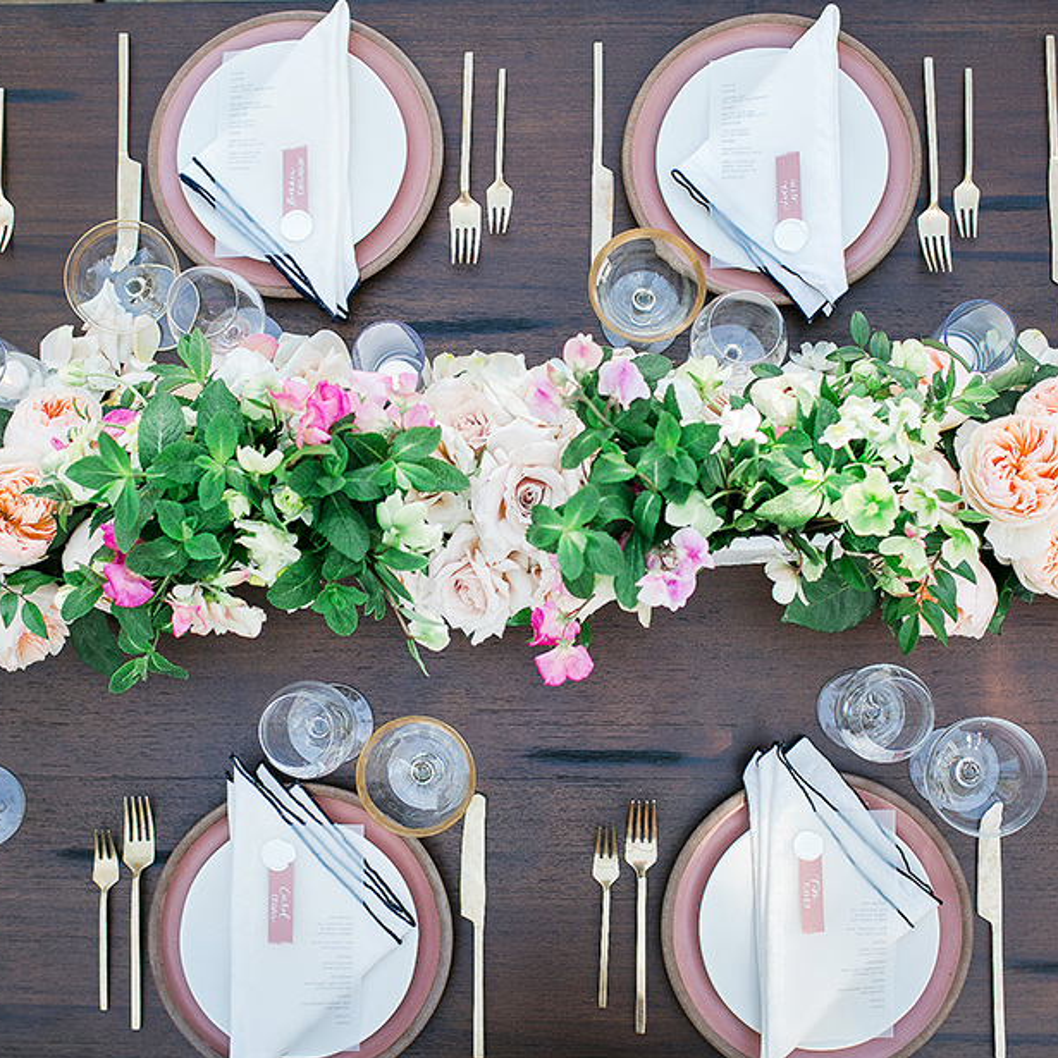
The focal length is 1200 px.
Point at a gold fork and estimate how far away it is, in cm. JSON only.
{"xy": [640, 866], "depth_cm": 106.9}
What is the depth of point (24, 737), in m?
1.083
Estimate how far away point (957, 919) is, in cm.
106.4
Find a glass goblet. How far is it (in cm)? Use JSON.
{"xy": [981, 773], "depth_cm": 104.7}
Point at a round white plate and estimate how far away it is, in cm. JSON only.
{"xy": [217, 957], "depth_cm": 106.8}
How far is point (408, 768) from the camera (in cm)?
102.7
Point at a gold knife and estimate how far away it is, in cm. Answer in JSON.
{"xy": [475, 912], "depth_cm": 106.6}
